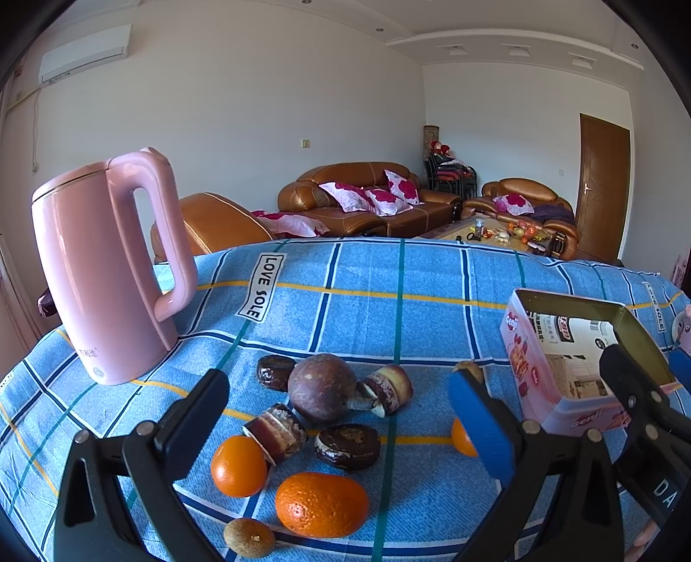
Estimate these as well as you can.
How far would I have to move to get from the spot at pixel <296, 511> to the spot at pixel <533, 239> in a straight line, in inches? 82.6 in or so.
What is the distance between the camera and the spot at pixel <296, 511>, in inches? Around 3.5 in.
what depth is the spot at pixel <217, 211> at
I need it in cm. Approximately 97.6 cm.
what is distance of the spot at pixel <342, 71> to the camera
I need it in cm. The spot at pixel <342, 71> sits about 228.3 cm away.
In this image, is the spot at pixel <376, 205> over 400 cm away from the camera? No.
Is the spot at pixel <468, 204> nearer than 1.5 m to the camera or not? No.
